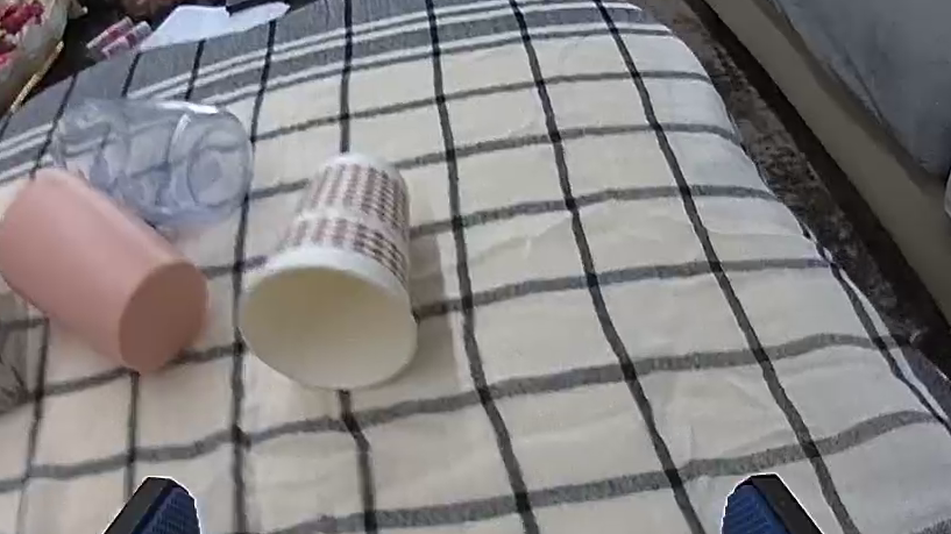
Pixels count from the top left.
Q: Would a gripper nudging the pink cup @ column 97, row 269 straight to the image's vertical midline push it right or left?
A: right
Q: Suppose the paper cup @ column 329, row 315 is rotated so it points at the pink cup @ column 97, row 269. Does it then point right or left in the camera's view?
A: left
